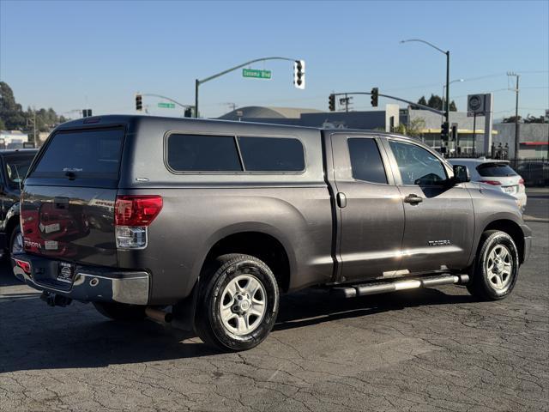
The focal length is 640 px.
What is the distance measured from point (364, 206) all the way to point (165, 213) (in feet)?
7.44

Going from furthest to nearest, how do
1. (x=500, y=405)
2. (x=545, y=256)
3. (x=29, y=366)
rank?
(x=545, y=256), (x=29, y=366), (x=500, y=405)

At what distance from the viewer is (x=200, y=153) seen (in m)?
5.68

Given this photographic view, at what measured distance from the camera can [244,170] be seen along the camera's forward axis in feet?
19.4

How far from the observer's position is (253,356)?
18.5ft

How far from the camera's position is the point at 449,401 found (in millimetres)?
4609

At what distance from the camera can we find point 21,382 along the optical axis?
195 inches

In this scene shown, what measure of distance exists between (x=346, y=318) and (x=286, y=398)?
249 cm

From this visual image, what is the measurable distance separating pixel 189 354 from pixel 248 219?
132 cm

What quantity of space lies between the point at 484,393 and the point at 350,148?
9.53 ft

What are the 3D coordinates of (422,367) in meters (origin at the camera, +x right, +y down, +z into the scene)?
(1.23, 1.34, 5.34)

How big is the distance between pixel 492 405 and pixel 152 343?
310 cm

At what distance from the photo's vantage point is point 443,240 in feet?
24.0

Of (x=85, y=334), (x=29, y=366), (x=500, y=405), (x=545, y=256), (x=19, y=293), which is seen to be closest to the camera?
(x=500, y=405)

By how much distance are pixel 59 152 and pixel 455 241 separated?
4432 millimetres

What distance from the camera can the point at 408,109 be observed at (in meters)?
76.4

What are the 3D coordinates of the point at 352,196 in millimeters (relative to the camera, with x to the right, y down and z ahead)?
(792, -100, 6500)

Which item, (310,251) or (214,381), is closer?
(214,381)

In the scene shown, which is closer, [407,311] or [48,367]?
[48,367]

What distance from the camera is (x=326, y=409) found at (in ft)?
14.5

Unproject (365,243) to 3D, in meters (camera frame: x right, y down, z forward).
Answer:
(0.94, 0.38, 6.59)

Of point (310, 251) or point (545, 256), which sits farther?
point (545, 256)

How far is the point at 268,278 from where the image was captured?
5.82 m
